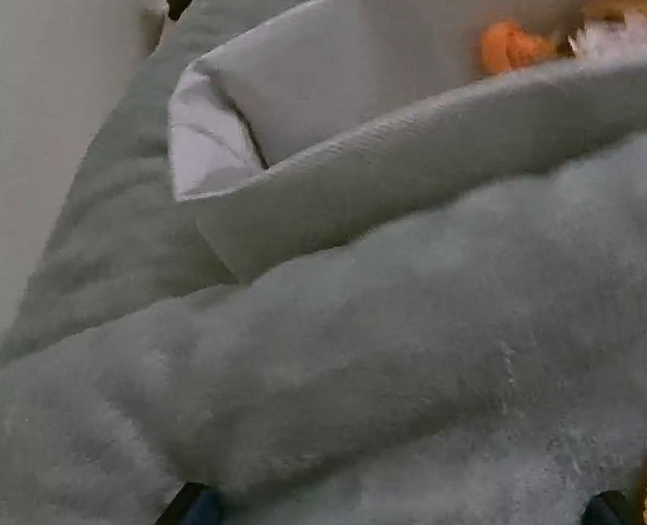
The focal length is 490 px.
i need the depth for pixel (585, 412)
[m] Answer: I'd say 0.086 metres.
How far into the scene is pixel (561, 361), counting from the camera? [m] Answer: Somewhere near 0.088 metres.
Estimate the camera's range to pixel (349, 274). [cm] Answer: Its depth is about 10.7 centimetres.
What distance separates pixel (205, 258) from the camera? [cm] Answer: I'd say 21.3 centimetres.
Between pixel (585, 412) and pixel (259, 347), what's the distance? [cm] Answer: Roughly 6.9 centimetres in a straight line.
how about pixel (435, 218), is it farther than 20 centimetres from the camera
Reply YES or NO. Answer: NO
